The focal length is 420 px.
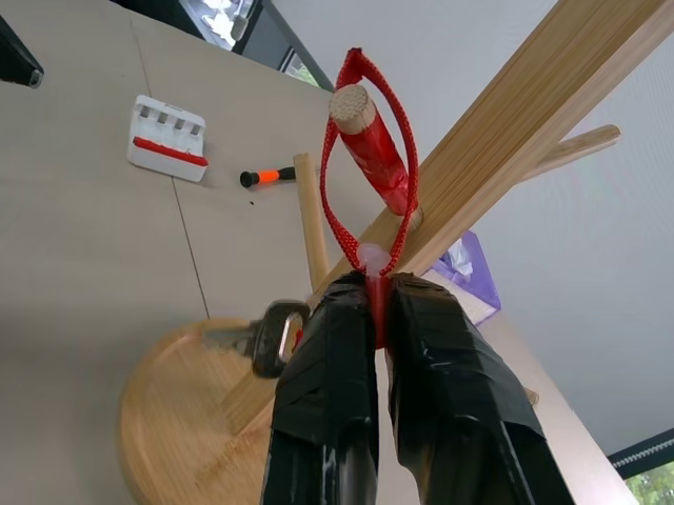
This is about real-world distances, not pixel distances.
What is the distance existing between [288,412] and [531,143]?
9.9 centimetres

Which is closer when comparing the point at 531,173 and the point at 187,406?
the point at 531,173

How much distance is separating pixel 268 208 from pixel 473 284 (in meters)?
0.205

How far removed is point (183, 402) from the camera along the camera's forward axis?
0.223 meters

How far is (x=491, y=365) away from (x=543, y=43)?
0.300ft

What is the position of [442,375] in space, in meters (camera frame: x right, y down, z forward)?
(0.017, 0.018, 0.062)

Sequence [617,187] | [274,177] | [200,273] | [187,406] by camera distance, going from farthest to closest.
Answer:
1. [617,187]
2. [274,177]
3. [200,273]
4. [187,406]

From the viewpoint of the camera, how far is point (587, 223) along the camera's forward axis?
60.4 centimetres

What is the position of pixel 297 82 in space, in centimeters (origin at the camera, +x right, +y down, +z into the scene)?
(-5.3, -27.5, 67.0)

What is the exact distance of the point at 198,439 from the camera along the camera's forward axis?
0.703 feet

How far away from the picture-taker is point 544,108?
0.110 metres

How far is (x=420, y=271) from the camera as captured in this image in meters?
0.136

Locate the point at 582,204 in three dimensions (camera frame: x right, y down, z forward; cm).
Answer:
(37.2, -7.1, 60.6)

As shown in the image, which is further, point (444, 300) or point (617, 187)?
point (617, 187)

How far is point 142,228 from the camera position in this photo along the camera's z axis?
0.984 ft

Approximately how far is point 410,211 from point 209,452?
6.95 inches

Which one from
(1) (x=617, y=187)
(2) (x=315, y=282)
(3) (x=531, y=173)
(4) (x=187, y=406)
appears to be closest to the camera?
(3) (x=531, y=173)

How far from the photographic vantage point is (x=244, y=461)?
21.7cm

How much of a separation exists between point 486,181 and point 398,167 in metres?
0.038

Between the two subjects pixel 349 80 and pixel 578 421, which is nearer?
pixel 349 80

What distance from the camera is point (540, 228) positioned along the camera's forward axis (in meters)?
0.641

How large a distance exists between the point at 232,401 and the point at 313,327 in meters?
0.177

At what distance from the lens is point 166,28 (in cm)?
53.0
